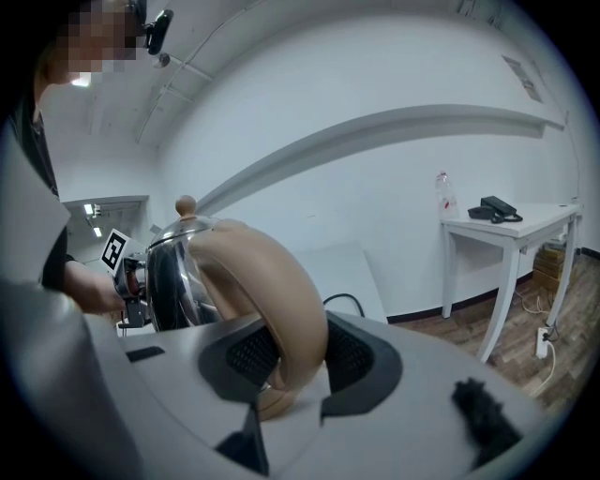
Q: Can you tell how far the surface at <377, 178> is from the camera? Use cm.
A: 80
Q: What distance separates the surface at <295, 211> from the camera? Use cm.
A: 103
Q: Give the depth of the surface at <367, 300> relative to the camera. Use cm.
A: 26
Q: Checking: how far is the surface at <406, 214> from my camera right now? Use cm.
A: 77
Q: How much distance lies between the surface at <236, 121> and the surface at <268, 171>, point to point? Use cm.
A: 55
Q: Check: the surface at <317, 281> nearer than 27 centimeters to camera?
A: No.
